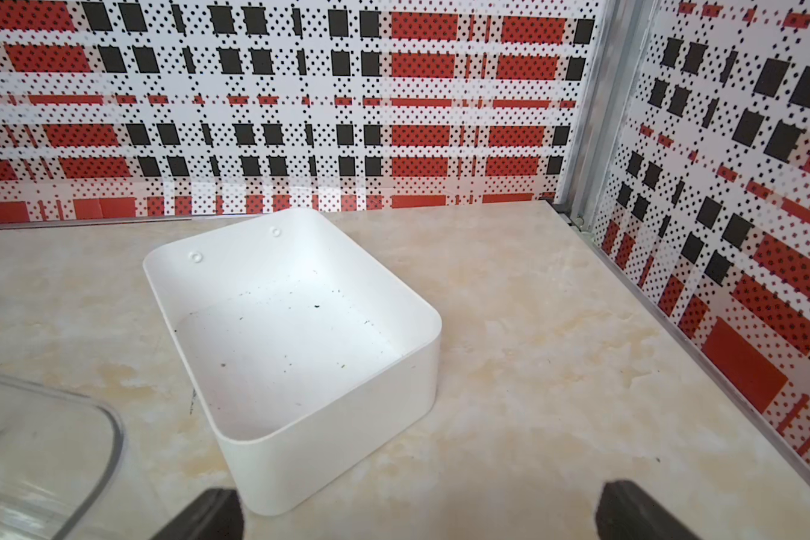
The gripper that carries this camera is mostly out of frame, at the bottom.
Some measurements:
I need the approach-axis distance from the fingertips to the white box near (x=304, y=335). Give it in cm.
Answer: That'd be 19.1 cm.
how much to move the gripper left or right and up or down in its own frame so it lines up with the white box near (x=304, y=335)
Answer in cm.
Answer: The gripper should go 8.5 cm to the left and 7.8 cm down.
